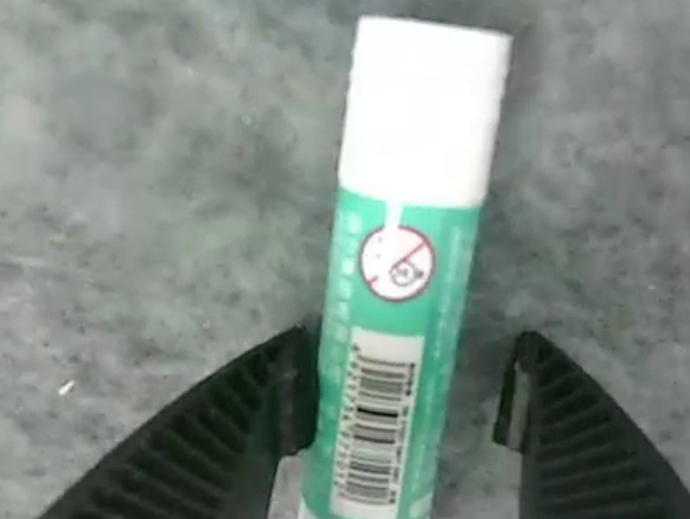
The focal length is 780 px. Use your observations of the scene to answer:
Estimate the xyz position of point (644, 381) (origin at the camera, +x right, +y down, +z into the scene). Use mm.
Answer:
(47, 19, 122)

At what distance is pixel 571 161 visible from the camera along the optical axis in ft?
0.373

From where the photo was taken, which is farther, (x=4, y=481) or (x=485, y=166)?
(x=4, y=481)

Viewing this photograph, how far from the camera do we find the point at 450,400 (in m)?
0.124

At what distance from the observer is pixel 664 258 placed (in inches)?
4.62

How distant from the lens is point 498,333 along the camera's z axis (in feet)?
0.397

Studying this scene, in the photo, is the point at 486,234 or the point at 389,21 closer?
the point at 389,21

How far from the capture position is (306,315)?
0.397 feet

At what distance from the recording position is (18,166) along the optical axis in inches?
4.53

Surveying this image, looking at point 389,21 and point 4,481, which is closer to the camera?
point 389,21

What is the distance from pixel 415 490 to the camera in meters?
0.115

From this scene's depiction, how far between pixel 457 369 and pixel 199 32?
2.51 inches

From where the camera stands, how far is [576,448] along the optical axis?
0.100 meters

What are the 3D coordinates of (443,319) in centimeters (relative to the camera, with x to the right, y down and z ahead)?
(1.4, 0.8, 10.7)

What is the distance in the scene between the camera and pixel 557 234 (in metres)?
0.117

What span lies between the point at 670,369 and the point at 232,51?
0.083 m

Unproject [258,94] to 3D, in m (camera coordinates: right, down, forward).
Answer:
(-0.012, -0.024, 0.112)

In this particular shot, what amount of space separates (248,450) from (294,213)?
3.5cm

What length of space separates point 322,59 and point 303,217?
0.076 ft

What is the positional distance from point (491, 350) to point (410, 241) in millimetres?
30

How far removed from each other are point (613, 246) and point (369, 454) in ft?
0.157
